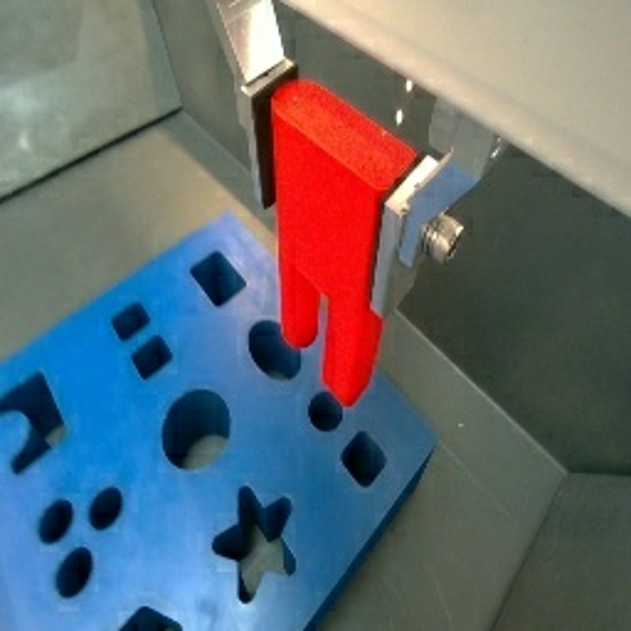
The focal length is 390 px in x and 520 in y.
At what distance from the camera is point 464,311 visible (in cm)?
31.9

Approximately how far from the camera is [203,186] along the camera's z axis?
1.510 feet

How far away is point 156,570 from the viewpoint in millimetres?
204

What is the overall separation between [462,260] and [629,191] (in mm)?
256

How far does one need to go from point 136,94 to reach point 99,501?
0.430 m

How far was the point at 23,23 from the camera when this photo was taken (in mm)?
443

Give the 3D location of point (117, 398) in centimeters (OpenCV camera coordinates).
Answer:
(-12.7, 4.1, 25.5)

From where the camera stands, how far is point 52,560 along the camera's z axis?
8.09 inches

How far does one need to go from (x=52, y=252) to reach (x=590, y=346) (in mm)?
482

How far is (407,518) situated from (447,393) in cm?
9.1

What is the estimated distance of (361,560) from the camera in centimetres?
23.7

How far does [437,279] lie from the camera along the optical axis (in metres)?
0.327

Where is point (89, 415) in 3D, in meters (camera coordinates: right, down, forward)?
(-0.142, 0.049, 0.248)

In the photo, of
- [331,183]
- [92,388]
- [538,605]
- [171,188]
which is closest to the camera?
[331,183]

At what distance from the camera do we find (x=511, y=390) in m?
0.306

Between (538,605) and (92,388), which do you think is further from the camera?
(92,388)

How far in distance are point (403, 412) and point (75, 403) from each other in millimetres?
217

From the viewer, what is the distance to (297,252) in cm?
15.3

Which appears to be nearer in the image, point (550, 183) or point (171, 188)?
point (550, 183)

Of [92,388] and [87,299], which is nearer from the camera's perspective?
[92,388]

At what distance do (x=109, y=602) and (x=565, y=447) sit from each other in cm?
31.1

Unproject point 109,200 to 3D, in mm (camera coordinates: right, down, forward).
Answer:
(-230, -99, 442)

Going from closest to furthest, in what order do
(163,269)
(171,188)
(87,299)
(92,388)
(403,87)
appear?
1. (92,388)
2. (403,87)
3. (163,269)
4. (87,299)
5. (171,188)
